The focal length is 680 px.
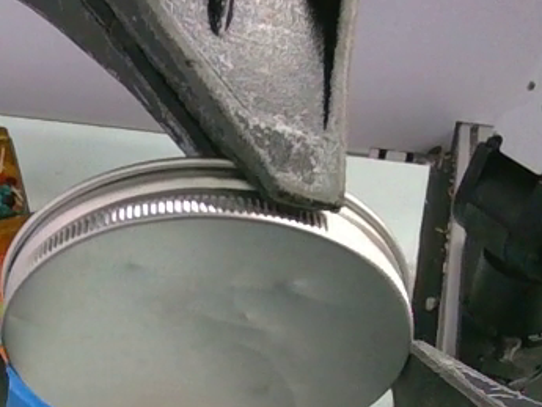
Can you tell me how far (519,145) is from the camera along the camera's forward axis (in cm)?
43.8

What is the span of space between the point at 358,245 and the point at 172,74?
4.3 centimetres

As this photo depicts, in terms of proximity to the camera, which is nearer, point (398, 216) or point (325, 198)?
point (325, 198)

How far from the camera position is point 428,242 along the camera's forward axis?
625mm

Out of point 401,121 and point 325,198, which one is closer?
point 325,198

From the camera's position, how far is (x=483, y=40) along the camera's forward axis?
734 millimetres

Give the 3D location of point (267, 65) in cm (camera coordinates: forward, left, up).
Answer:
(11.9, 0.1, 2.3)

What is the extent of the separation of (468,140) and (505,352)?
320 mm

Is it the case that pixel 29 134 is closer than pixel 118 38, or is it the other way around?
pixel 118 38

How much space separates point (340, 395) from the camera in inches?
5.69

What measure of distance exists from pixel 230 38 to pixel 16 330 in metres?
0.067

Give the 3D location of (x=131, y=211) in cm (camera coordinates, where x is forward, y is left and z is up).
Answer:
(10.9, 2.3, -0.1)

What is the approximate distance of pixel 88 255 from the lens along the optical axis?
112 millimetres

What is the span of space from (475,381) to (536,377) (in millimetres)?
406

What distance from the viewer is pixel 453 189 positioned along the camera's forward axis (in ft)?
2.270

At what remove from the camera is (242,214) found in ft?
0.359

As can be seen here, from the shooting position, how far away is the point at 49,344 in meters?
0.126

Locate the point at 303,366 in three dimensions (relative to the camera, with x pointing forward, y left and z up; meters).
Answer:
(0.137, -0.007, -0.033)

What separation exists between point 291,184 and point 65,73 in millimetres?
820

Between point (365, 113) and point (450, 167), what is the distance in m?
0.126

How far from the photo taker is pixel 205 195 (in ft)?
0.362

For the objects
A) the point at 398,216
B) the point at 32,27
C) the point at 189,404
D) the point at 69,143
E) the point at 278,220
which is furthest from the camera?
the point at 32,27

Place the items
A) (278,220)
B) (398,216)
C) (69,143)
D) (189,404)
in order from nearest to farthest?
(278,220), (189,404), (398,216), (69,143)
